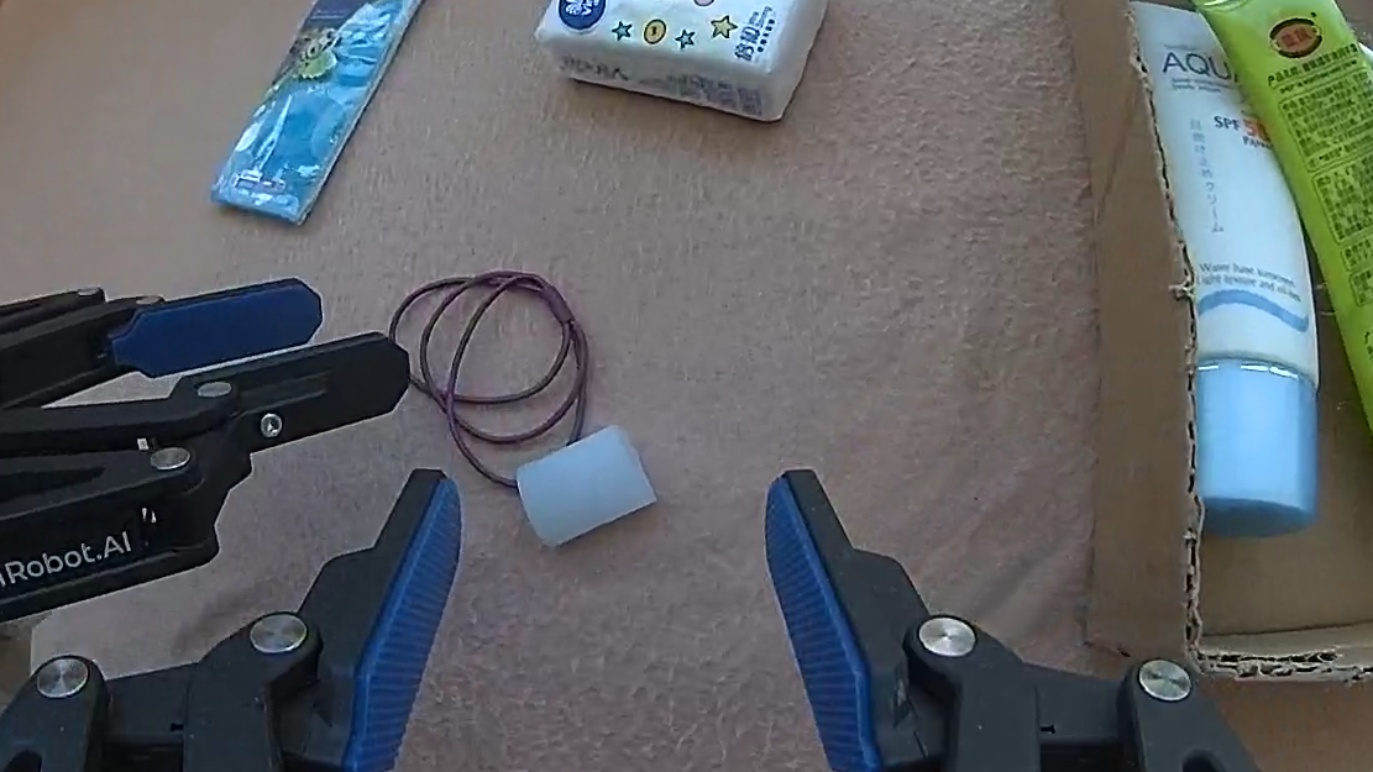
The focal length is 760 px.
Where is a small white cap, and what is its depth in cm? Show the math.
Position in the image: (585, 486)
Edges: (564, 446), (600, 526)
Size in pixels = sqrt((600 - 564)^2 + (526 - 446)^2) = 88 px
Physical size ≈ 2.1 cm
Depth = focal length * physical size / size in pixels = 760 * 2.1 / 88 = 18.1 cm
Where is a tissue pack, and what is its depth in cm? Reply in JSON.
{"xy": [685, 14], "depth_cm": 19.6}
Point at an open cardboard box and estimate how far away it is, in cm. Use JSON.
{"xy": [1114, 174], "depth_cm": 14.2}
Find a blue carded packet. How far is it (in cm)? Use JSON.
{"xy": [320, 94], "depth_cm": 26.7}
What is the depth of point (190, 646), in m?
0.20
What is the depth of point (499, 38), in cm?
25.5
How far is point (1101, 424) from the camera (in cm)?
14.6
